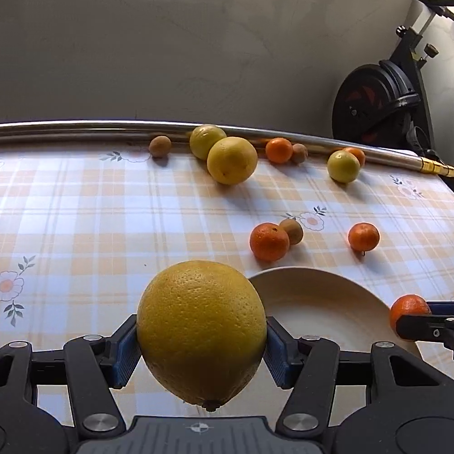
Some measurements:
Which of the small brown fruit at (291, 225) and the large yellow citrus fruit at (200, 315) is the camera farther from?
The small brown fruit.
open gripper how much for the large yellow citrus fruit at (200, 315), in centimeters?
~5.0 cm.
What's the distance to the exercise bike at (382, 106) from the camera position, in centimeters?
~110.0 cm.
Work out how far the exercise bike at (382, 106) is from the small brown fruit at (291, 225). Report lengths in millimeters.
~1104 mm.
